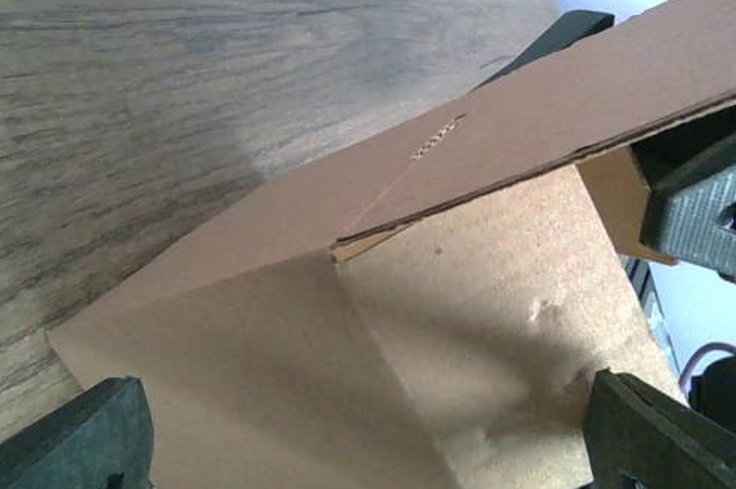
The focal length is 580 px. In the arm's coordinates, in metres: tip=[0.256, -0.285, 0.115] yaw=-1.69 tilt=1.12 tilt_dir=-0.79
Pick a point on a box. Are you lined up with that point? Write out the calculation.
Box: at (377, 341)
Going straight down, the gripper lands at: (368, 410)
Error right in the image ≈ -0.009 m
Error up in the image ≈ 0.009 m
Image right, in the arm's axes = (cos(yaw), sin(yaw)) = (cos(-1.69), sin(-1.69)) = (-0.119, -0.993)
Image up, in the arm's axes = (-sin(yaw), cos(yaw)) = (0.993, -0.119)
Move = error right × image right + error up × image up = -0.009 × (-0.119, -0.993) + 0.009 × (0.993, -0.119) = (0.010, 0.008) m
Goal = tip + move = (0.256, -0.285) + (0.010, 0.008) = (0.266, -0.277) m
Length of the move = √(0.010² + 0.008²) = 0.013 m
Lined up (within 0.02 m)? 0.013 < 0.02, so yes
